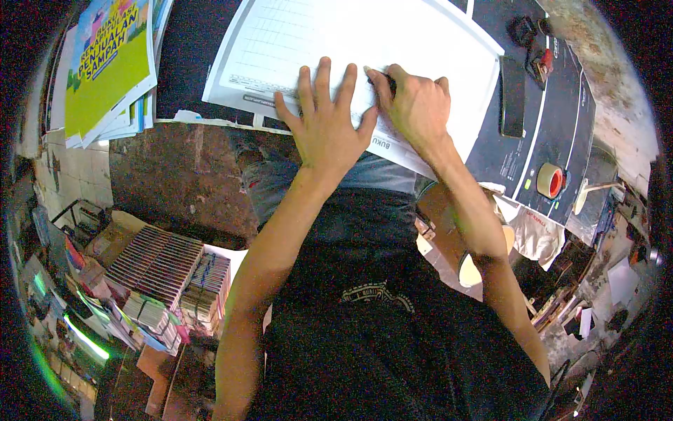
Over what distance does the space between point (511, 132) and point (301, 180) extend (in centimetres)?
42.5

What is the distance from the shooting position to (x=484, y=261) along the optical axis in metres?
0.29

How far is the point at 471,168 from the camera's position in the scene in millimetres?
345

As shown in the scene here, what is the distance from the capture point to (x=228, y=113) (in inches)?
10.24

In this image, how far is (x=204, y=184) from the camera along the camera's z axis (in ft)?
3.57

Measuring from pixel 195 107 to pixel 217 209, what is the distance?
104.9 centimetres

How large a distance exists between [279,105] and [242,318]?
13.54 inches

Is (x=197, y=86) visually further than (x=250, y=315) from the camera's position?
No

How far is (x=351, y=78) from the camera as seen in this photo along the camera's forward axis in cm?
24.3

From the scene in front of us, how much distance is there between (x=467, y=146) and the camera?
0.32m

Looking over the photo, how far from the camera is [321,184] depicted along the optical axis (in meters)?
0.28

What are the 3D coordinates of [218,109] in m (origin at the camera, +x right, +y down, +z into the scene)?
(-0.172, -0.146, 0.255)

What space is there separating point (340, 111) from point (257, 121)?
0.12 metres

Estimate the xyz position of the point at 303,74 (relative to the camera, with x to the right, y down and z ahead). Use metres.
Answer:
(-0.044, -0.179, 0.242)

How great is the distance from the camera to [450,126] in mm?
305

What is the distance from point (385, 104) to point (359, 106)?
43 mm

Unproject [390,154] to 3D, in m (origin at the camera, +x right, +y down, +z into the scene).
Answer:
(0.083, -0.085, 0.315)

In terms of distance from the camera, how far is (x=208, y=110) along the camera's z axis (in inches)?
9.96

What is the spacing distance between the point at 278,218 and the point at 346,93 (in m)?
0.19
